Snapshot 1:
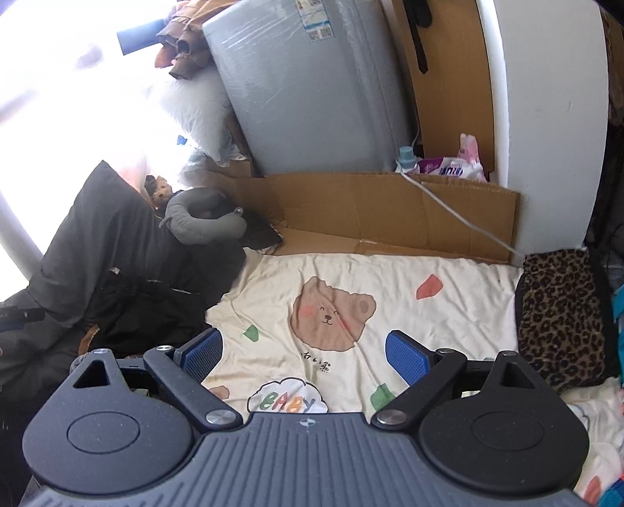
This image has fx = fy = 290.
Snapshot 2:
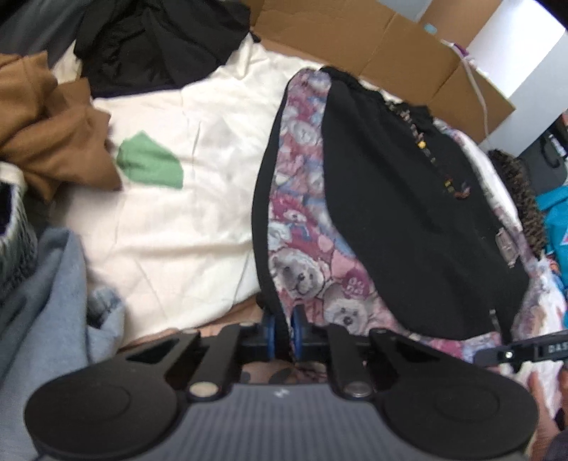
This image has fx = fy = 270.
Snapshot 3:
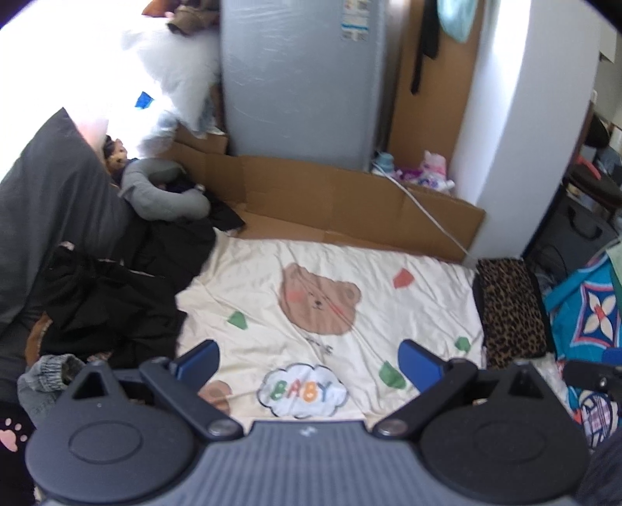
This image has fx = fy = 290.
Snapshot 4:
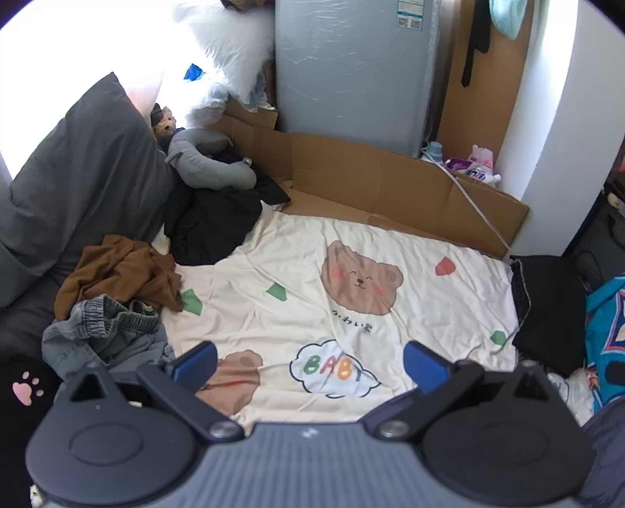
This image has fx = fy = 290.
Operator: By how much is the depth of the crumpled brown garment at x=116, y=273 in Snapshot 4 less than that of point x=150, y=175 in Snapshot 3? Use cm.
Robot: 18.2 centimeters.
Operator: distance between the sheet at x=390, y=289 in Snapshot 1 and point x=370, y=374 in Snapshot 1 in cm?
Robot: 22.0 centimeters.
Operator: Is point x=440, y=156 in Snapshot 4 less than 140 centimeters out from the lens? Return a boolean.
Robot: True
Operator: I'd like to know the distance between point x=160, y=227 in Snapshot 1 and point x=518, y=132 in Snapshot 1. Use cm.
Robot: 98.6 centimeters.
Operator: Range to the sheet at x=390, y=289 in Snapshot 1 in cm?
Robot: 67.0 centimeters.
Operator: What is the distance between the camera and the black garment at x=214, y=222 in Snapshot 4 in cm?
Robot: 70.1 centimeters.
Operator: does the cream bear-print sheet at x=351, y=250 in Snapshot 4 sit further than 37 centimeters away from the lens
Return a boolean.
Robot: True
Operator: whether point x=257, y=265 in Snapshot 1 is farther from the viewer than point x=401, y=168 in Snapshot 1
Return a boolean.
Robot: True
